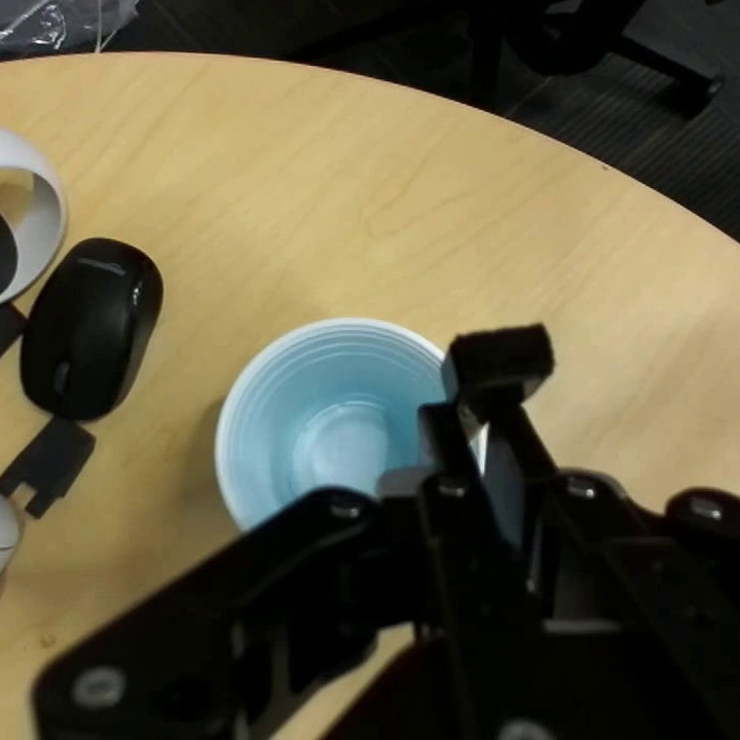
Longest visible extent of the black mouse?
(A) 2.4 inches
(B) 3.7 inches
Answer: B
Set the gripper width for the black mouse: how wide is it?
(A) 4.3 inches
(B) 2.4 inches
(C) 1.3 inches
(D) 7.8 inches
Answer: B
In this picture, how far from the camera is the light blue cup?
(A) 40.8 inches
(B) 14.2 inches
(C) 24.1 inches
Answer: B
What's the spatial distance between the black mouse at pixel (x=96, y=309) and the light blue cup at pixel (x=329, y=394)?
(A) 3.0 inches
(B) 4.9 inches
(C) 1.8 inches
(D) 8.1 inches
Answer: B
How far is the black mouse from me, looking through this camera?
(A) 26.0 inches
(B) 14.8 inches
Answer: B
